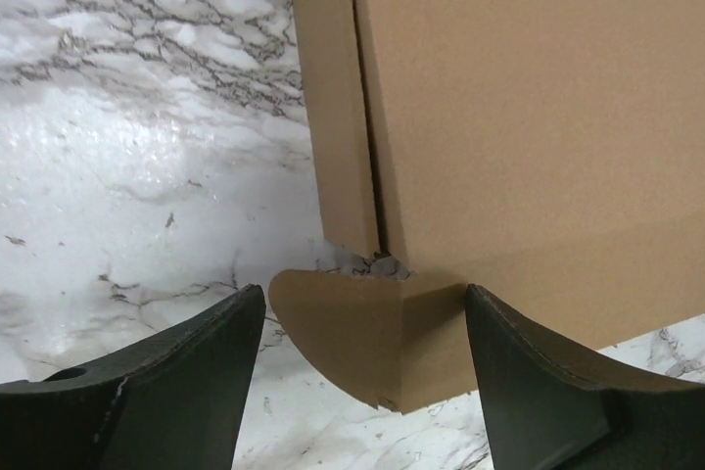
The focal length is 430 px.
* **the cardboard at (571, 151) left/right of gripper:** right
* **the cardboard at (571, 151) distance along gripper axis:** 55 millimeters
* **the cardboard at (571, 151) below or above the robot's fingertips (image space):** above
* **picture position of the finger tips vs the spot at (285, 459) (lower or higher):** higher
